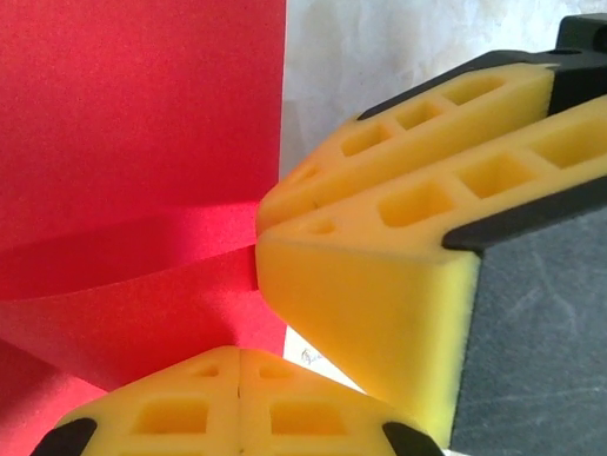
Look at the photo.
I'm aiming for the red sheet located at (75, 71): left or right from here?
left

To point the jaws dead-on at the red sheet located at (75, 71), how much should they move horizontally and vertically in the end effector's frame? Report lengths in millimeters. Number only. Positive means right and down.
[-31, -56]

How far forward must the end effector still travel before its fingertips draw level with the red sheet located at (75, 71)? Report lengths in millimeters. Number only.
20

